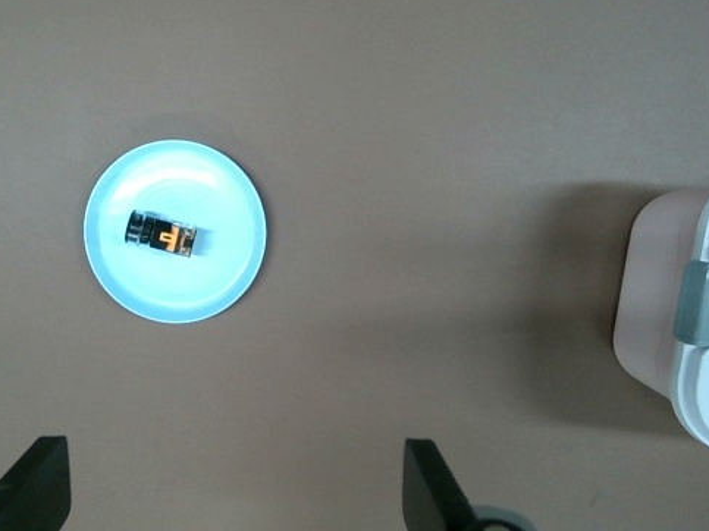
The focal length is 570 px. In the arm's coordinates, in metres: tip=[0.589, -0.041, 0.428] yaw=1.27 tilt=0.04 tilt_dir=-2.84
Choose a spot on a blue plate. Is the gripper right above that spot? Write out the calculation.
Blue plate: at (173, 179)
Going straight down, the gripper lands at: (271, 291)
Offset right in the picture ≈ -0.097 m
Offset up in the picture ≈ 0.118 m
Picture right, in the arm's axes = (cos(yaw), sin(yaw)) = (cos(1.27), sin(1.27)) = (0.296, 0.955)
Picture up, in the arm's axes = (-sin(yaw), cos(yaw)) = (-0.955, 0.296)
Move = offset right · picture right + offset up · picture up = -0.097 · (0.296, 0.955) + 0.118 · (-0.955, 0.296) = (-0.141, -0.058) m
Goal = tip + move = (0.589, -0.041) + (-0.141, -0.058) = (0.448, -0.099) m
Length of the move = √((-0.141)² + (-0.058)²) = 0.152 m
Lined up (within 0.02 m)? 0.152 ≥ 0.02, so no
